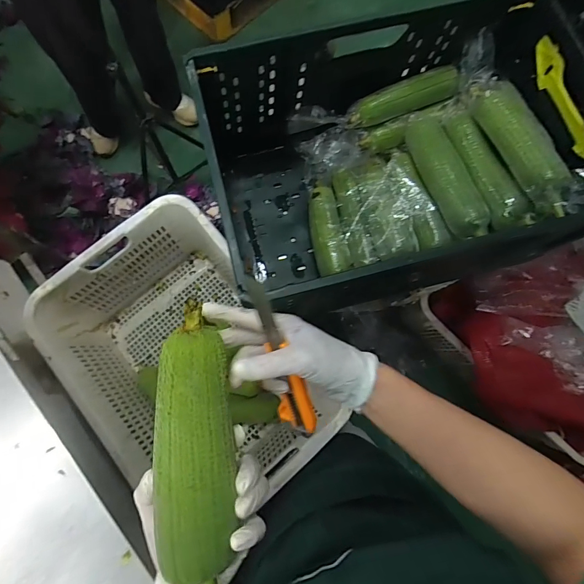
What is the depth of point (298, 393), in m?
0.331
